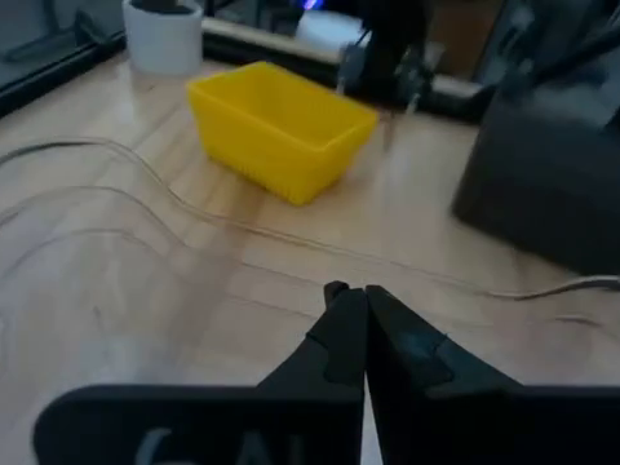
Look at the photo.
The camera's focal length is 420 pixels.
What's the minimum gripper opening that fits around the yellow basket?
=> ~16.5 centimeters.
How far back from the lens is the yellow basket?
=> ~46.1 centimeters.
